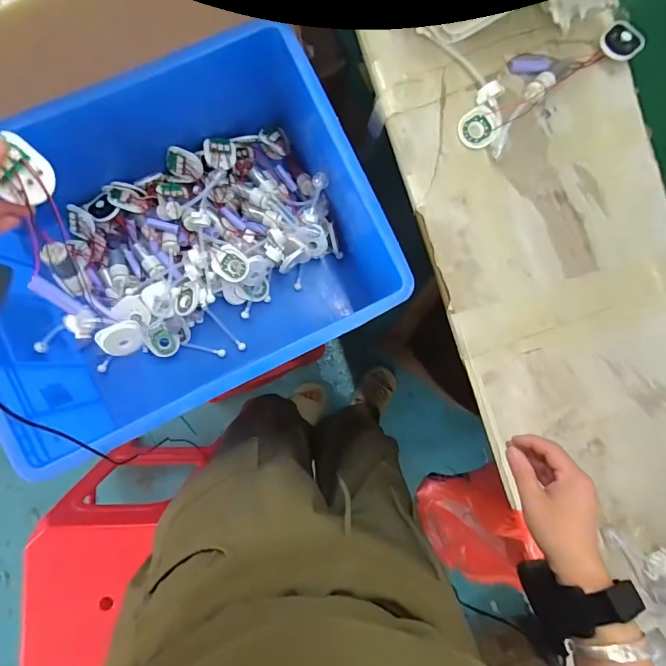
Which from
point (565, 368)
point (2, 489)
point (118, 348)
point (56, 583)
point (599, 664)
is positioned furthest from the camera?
point (2, 489)

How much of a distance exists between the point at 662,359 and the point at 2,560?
166.0 centimetres

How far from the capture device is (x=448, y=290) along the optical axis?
531 mm

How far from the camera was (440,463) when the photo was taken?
1.246 m

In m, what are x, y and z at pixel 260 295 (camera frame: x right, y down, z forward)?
(-0.126, -0.065, 0.711)

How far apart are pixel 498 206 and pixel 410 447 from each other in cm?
91.8

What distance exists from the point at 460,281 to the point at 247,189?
1.215ft

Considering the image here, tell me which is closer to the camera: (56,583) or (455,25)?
(455,25)

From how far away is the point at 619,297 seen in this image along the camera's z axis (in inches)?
21.64

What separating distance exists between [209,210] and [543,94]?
1.645ft

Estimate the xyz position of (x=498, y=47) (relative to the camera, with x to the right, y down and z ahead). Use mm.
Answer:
(224, -386, 552)

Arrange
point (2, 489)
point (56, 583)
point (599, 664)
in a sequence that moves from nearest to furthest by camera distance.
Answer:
point (599, 664)
point (56, 583)
point (2, 489)

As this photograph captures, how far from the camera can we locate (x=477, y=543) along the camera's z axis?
640 mm

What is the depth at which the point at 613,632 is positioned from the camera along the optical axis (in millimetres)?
299

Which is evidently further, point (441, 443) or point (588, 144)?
point (441, 443)

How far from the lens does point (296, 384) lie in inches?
49.82

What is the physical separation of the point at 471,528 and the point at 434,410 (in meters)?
0.601

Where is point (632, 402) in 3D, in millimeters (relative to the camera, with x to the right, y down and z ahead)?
(411, 96, 561)

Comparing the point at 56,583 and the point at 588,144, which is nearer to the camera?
the point at 588,144

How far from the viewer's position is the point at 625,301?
1.818 ft

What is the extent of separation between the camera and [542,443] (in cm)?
38.6

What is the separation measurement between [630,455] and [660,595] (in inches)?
7.40

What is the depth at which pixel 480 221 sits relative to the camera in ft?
1.794
